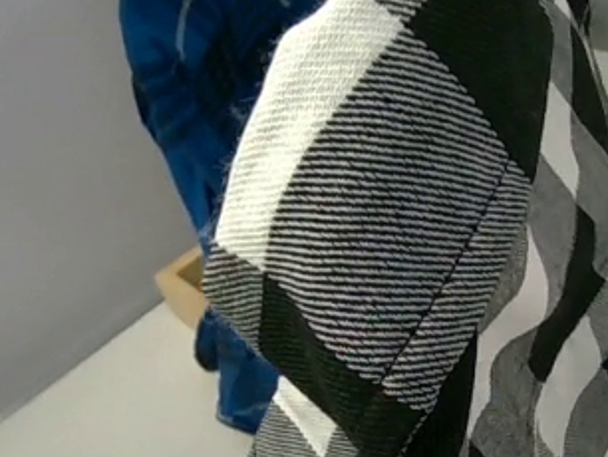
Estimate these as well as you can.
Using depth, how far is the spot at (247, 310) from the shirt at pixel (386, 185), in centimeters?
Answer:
3 cm or so.
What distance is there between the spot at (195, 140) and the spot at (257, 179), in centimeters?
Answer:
That's roughly 31 cm.
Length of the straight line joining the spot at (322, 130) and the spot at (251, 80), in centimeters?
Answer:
About 40 cm apart.
